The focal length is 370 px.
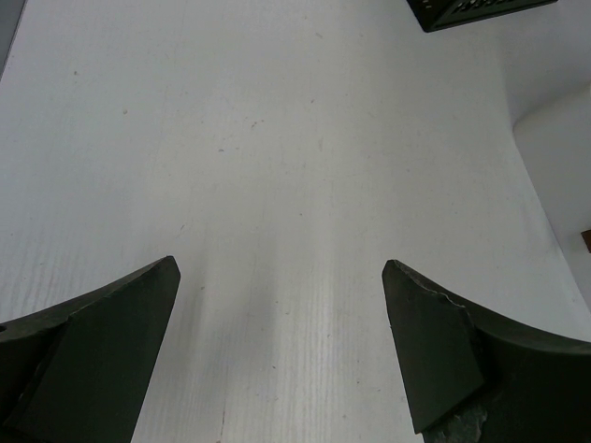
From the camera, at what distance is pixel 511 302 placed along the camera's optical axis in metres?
0.32

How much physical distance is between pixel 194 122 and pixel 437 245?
0.21 m

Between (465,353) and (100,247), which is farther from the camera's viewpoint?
(100,247)

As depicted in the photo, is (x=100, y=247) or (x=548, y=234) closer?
(x=100, y=247)

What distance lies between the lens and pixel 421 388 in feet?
0.35

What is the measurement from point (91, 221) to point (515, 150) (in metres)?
0.39

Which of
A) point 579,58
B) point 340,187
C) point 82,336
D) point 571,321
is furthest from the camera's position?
point 579,58

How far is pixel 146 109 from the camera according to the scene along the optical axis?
24.4cm

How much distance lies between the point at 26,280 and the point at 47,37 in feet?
0.51

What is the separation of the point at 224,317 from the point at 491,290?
230 mm

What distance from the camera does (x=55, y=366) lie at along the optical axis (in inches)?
2.94

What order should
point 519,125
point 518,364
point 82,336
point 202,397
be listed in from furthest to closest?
point 519,125 > point 202,397 > point 82,336 > point 518,364

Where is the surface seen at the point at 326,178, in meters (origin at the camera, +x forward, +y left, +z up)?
(0.282, -0.024, 0.032)

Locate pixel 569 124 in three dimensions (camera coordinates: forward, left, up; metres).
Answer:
(0.329, -0.248, 0.087)

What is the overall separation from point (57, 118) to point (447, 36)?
1.194 feet

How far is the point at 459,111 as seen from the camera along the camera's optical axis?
356 mm

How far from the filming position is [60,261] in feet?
0.67

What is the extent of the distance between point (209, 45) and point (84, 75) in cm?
9.0

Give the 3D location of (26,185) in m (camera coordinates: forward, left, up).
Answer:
(0.207, 0.154, 0.021)

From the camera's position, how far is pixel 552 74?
16.95 inches

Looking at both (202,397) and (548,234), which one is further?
(548,234)

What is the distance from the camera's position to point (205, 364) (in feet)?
0.71

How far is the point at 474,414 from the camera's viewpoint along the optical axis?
2.99 inches
